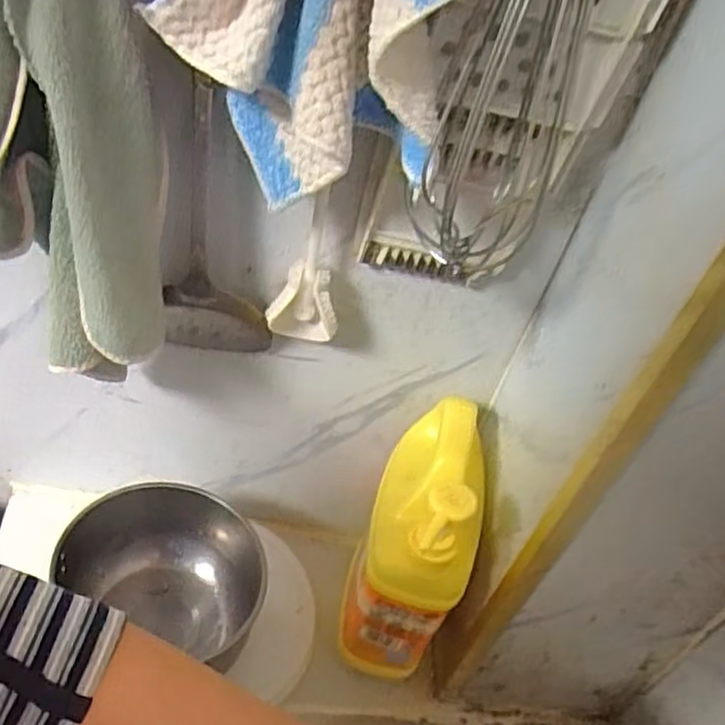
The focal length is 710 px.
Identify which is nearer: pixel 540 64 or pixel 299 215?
pixel 540 64

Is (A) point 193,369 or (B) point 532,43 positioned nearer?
(B) point 532,43

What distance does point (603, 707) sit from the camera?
59.3 centimetres

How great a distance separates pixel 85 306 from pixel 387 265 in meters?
0.200

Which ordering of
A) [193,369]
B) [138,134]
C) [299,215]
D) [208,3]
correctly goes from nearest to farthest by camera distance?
[208,3]
[138,134]
[299,215]
[193,369]

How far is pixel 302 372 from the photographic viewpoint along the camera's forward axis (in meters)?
0.560

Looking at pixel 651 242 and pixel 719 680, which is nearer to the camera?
pixel 651 242

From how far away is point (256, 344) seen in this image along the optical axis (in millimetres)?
522

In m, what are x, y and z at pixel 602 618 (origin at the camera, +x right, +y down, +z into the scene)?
(0.159, 0.179, 0.501)

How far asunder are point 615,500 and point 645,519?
27 millimetres

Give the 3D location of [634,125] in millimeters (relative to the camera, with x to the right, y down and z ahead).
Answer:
(135, -119, 426)

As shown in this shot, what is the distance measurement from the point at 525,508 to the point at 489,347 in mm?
120

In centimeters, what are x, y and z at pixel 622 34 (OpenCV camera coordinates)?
(11.4, -14.8, 38.5)

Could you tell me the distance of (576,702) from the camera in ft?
1.944

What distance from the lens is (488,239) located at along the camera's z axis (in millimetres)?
407

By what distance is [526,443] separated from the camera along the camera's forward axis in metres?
0.489

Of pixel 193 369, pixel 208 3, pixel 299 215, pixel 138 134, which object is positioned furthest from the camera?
pixel 193 369

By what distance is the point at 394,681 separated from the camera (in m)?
0.599

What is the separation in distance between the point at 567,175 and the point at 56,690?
0.379 m

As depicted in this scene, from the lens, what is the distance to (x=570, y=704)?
593 mm

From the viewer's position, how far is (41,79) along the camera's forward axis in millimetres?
337

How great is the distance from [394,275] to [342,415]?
5.57 inches

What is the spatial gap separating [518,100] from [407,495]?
250 millimetres
